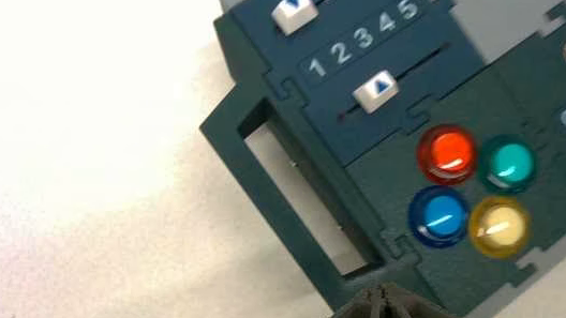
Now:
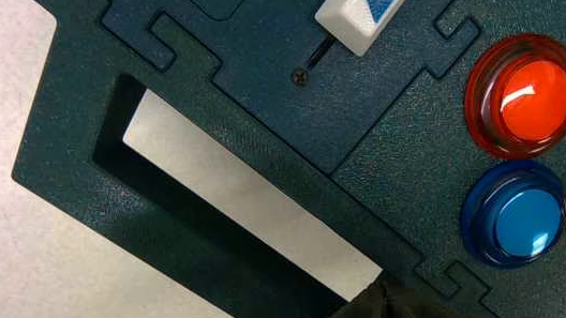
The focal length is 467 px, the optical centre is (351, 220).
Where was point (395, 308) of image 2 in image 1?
on the gripper
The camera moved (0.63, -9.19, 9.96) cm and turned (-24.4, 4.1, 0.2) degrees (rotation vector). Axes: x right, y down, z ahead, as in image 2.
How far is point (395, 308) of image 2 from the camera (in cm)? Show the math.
Match in image 1: it moves with the camera, so can't triangulate
Estimated depth ≈ 11.6 cm
